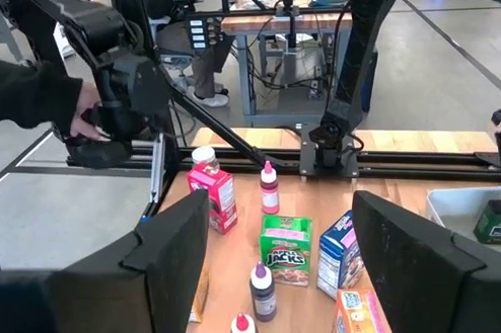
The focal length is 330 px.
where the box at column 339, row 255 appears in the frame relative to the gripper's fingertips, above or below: Below.
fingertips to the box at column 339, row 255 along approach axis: 0.27 meters.
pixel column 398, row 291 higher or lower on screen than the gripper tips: Lower.
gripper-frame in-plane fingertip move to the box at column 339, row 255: 0.10 meters right; 0.23 meters down.
